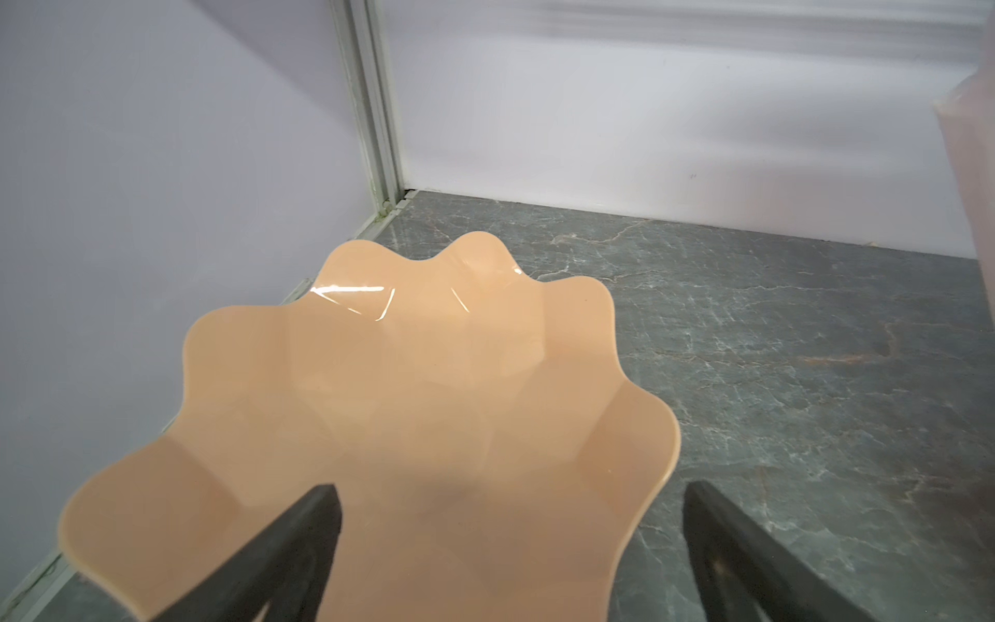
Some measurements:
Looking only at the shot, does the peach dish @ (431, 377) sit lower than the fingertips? No.
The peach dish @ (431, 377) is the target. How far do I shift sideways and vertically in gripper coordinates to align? The gripper should go 4.9cm to the left and 6.4cm down.
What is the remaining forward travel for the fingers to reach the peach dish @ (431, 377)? 13.6cm from the fingertips.
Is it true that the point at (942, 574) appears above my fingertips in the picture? No.
